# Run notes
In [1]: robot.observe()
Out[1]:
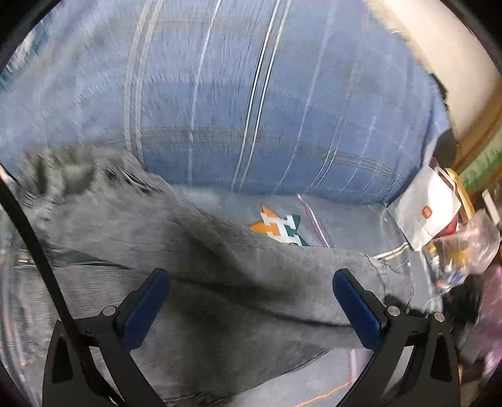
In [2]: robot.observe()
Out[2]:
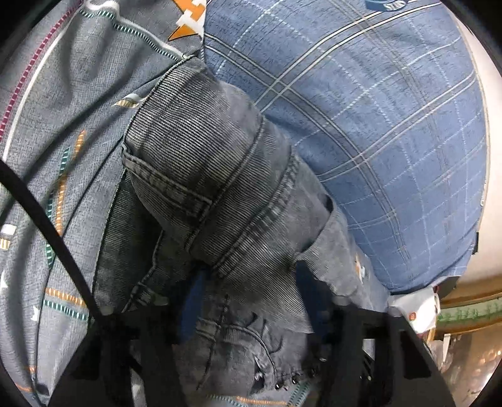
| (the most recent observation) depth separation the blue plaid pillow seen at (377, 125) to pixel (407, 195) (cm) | 7.3 |
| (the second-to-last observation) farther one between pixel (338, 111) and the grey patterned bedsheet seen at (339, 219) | grey patterned bedsheet seen at (339, 219) |
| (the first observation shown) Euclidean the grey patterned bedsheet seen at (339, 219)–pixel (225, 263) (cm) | 26.9 |
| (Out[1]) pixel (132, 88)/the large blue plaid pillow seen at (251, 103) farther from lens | large blue plaid pillow seen at (251, 103) |
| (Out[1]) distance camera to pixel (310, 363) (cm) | 17.7 |
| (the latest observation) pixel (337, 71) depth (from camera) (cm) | 19.0 |
